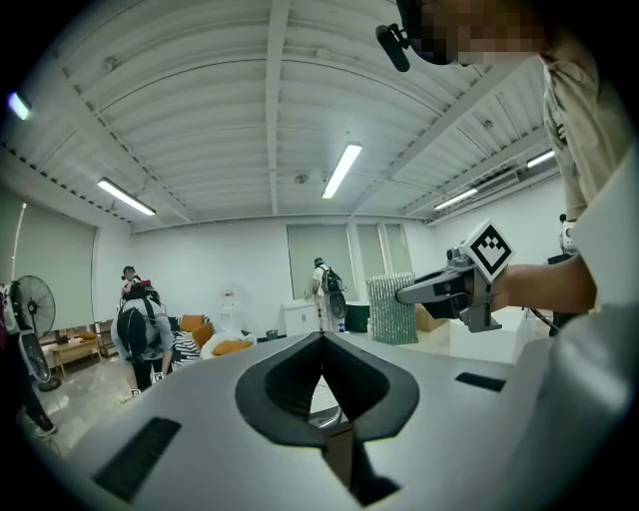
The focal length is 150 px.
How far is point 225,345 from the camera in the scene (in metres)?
1.940

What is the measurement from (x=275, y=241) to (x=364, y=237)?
90.24 inches

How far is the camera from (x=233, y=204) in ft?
9.099

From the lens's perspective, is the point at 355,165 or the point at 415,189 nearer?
the point at 355,165

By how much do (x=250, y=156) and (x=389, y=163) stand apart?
212.9cm

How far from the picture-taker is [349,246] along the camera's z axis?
379.0cm

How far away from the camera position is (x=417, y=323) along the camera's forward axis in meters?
2.412

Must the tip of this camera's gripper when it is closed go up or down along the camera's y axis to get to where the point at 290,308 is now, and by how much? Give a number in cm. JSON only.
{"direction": "down", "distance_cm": 88.3}

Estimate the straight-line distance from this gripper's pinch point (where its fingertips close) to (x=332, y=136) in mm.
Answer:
2122

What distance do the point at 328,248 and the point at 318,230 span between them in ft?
1.693

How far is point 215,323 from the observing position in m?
2.670

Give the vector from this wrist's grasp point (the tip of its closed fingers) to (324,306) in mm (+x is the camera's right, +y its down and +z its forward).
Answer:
(97, 840, 2527)

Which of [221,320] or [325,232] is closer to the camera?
[221,320]

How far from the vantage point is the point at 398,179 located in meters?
2.493

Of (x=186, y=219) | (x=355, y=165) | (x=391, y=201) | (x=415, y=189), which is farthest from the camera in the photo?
(x=391, y=201)

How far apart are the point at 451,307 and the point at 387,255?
13.056 feet

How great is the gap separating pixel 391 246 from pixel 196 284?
16.226 ft

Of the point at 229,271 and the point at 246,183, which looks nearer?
the point at 246,183

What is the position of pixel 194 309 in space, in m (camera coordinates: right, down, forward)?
(-2.668, 1.124, 2.587)

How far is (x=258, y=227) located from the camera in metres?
3.218

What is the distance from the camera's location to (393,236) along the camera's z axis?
13.398ft

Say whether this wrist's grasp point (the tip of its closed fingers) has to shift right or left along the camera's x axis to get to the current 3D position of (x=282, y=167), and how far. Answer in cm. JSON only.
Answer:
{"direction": "left", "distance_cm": 55.3}

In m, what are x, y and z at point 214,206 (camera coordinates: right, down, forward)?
(-2.182, -1.071, 2.683)

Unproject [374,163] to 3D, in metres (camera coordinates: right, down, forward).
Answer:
(0.895, -1.517, 2.111)

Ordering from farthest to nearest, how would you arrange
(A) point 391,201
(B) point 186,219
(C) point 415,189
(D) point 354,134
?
(A) point 391,201 → (C) point 415,189 → (B) point 186,219 → (D) point 354,134

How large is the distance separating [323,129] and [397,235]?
3611 mm

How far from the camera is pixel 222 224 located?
9.896 feet
